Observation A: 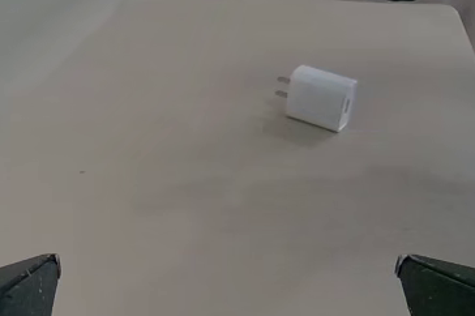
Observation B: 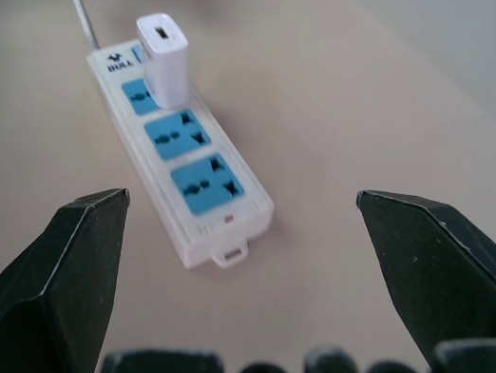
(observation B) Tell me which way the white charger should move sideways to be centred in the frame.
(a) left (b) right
b
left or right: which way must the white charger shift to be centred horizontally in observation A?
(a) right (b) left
b
